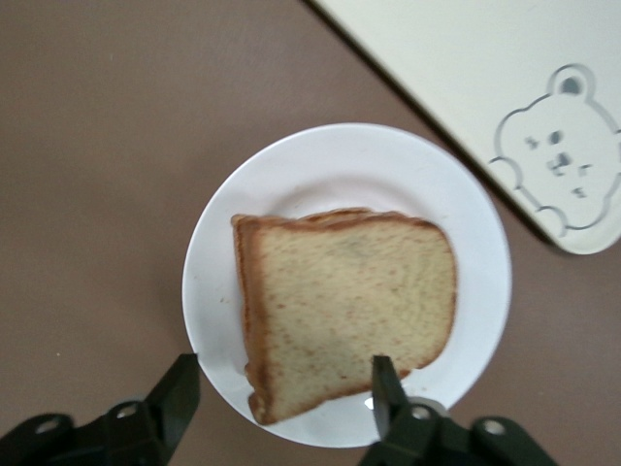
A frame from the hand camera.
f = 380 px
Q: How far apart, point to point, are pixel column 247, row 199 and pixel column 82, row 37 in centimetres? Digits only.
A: 15.8
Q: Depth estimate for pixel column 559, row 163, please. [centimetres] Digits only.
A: 29.0
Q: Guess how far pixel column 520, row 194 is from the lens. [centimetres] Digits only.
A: 29.0
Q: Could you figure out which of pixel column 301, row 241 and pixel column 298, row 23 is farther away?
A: pixel column 298, row 23
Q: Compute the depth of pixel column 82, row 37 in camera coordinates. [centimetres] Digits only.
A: 25.0
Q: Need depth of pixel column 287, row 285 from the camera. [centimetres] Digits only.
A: 22.7
